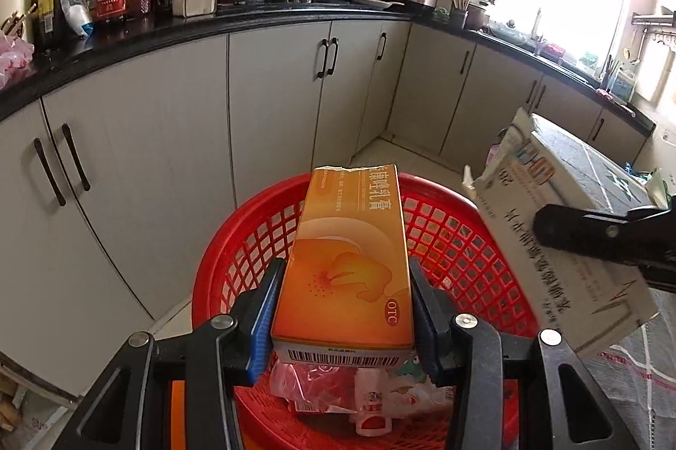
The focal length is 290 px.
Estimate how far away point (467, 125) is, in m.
1.45
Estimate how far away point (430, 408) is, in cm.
15.8
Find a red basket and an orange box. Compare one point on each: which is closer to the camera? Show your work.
Red basket: pixel (461, 259), depth ≈ 21.9 cm
Orange box: pixel (345, 307), depth ≈ 9.2 cm
Comparison: 9.2 < 21.9
Closer to the camera: orange box
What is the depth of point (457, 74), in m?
1.34
